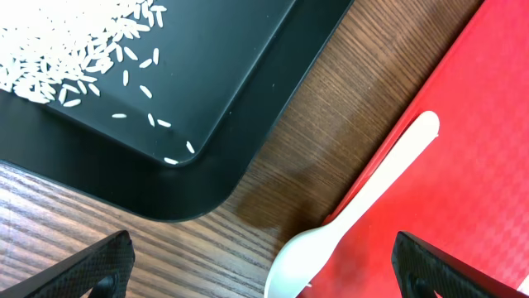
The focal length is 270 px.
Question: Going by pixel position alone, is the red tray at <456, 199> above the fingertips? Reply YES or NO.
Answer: YES.

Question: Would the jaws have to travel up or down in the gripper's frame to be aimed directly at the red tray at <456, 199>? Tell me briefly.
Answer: Go down.

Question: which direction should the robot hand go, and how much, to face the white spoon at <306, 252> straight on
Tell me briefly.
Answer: The offset is 2.3 centimeters right and 4.4 centimeters down.

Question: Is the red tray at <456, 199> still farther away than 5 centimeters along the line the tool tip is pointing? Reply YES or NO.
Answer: YES

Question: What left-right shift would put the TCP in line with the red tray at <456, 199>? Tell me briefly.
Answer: 15.5 centimeters right, more or less.

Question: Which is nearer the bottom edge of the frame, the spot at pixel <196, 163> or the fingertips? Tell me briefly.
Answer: The fingertips are closer to the bottom edge than the spot at pixel <196, 163>.

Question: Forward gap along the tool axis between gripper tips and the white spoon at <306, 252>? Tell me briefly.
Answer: Estimated 3.7 centimeters.

